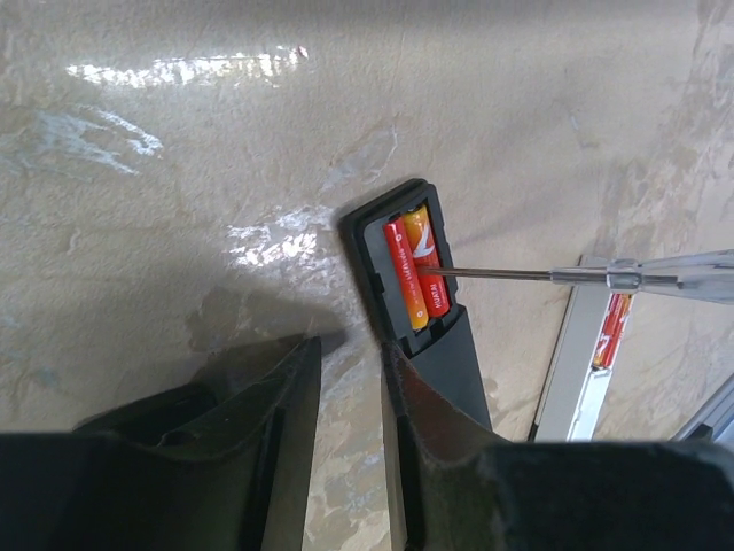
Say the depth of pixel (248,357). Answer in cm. 13.8 centimeters
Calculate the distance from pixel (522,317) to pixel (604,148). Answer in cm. 9.6 centimeters
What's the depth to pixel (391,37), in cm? 13.8 centimeters
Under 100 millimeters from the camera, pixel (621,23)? no
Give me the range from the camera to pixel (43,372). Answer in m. 0.107 meters
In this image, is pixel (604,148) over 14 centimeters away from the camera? yes
